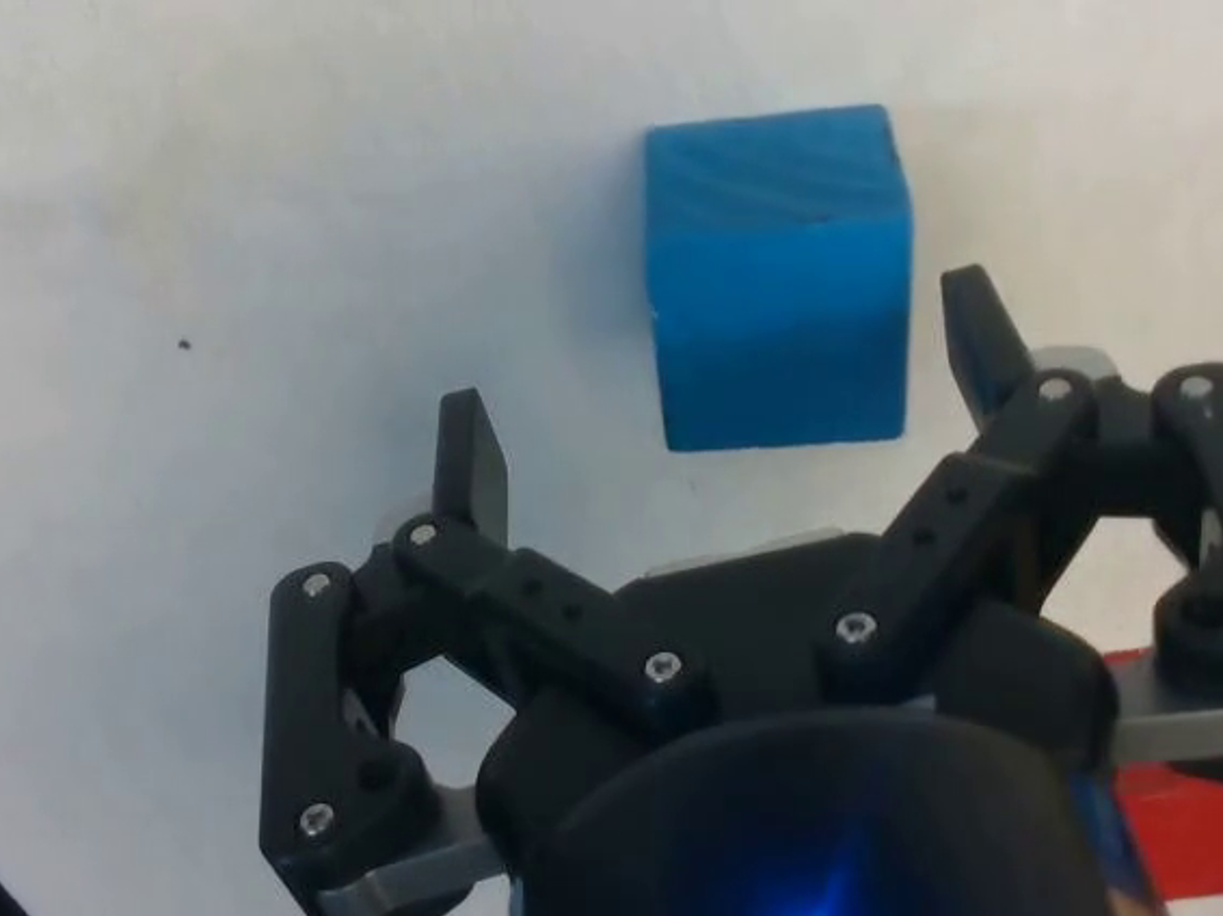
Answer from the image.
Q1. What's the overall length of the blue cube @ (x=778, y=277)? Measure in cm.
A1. Around 6.8 centimetres, longest side.

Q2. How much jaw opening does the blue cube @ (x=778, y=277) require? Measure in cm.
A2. roughly 4.8 centimetres

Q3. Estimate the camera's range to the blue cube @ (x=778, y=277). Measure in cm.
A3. The camera is 24.2 centimetres from the blue cube @ (x=778, y=277).

